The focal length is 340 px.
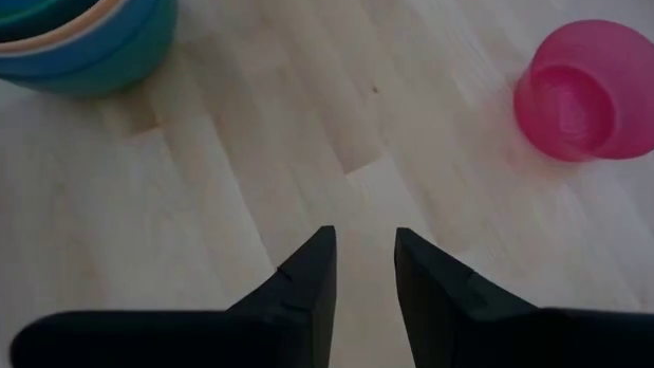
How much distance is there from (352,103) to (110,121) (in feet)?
0.713

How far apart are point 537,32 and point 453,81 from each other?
102mm

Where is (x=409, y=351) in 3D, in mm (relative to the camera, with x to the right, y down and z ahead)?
(65, 133, 269)

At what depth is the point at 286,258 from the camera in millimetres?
283

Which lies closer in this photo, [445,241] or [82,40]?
[82,40]

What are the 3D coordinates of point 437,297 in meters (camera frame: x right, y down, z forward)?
(0.022, 0.022, 0.068)

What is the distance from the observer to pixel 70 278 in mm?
278

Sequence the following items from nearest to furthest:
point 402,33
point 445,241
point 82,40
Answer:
point 82,40
point 445,241
point 402,33

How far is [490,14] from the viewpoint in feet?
1.089

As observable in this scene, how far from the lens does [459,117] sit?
30.9 cm

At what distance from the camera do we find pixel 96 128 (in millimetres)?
304

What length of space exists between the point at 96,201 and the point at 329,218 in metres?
0.198

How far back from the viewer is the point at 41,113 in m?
0.308

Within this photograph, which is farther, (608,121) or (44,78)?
(608,121)

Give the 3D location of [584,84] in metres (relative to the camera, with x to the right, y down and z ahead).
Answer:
(0.236, -0.092, 0.310)

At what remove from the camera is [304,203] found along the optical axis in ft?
0.957

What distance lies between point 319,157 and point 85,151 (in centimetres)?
20.6

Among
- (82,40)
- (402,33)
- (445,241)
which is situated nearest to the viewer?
(82,40)

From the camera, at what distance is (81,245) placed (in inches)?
11.17

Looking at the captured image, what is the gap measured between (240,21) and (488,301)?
1.111 ft

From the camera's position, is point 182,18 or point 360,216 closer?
point 360,216

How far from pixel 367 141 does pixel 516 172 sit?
0.441 ft

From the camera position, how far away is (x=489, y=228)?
289mm
